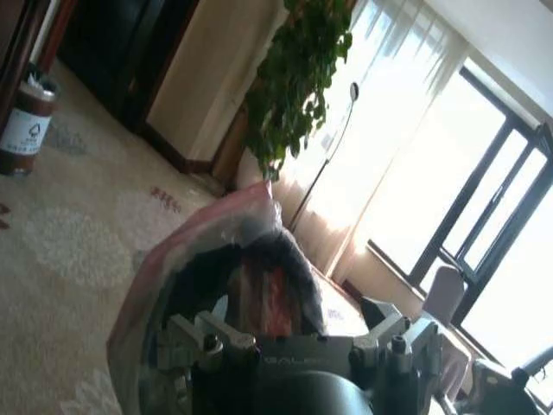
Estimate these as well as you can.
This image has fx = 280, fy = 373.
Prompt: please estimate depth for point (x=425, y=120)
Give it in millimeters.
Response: 2959 millimeters.

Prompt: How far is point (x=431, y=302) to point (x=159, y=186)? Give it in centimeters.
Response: 285.7 centimeters.

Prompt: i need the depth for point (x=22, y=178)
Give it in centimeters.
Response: 103.5 centimeters.

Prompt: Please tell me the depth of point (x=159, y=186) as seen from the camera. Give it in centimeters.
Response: 182.1 centimeters.

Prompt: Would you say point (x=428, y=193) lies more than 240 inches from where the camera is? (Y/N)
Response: N.

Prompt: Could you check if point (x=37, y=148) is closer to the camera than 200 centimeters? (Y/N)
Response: Y.

